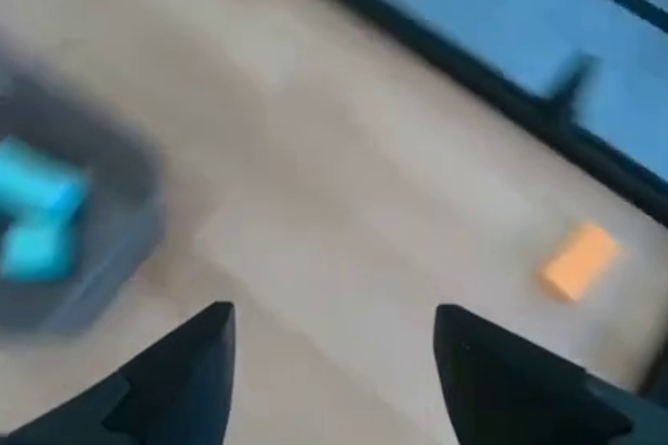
To move the orange block at (575, 268) closer to the middle of the picture, which way would it have to go, left or right?
[1] right
[2] left
-> [2] left
Placing cropped thumbnails of the orange block at (575, 268) and the small teal block at (36, 258) side by side in their original left-to-right order, which would be at the right end, the orange block at (575, 268) or the small teal block at (36, 258)?
[1] the orange block
[2] the small teal block
-> [1] the orange block
Which of the image's two halves, right or left, should you print if you want the small teal block at (36, 258) in the print?
[1] left
[2] right
-> [1] left
